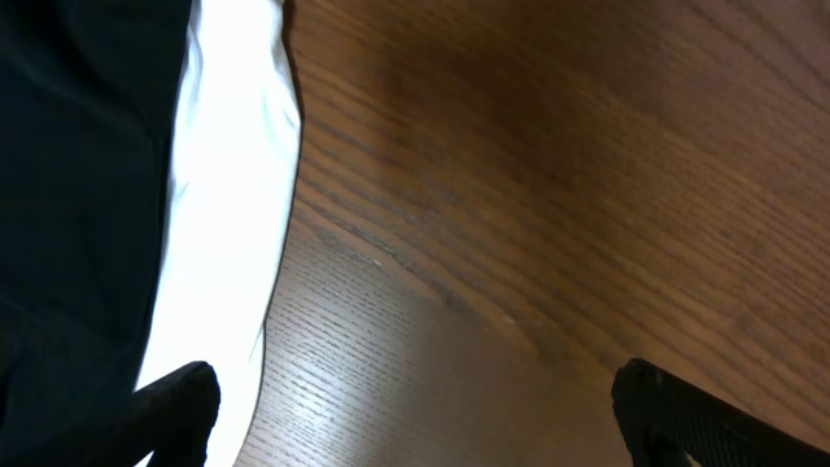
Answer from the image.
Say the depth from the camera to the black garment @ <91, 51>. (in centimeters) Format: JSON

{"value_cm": 19.3}

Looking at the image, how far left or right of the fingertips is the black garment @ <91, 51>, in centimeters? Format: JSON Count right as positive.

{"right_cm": -15.1}

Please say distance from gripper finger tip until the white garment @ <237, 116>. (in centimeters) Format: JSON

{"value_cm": 17.2}

